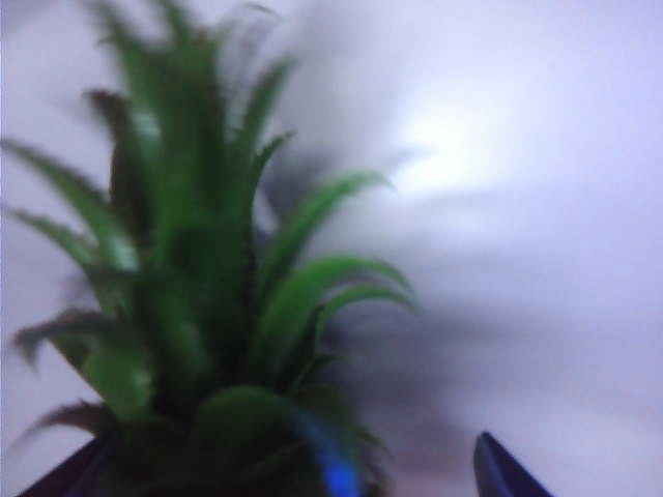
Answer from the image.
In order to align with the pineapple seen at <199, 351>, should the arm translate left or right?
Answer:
left
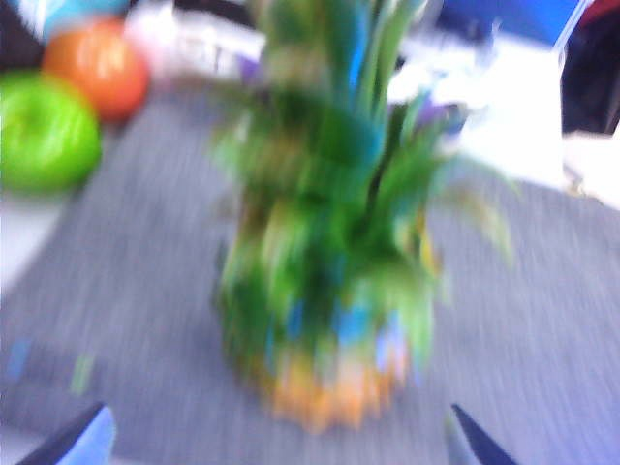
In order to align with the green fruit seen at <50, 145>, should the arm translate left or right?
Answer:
left
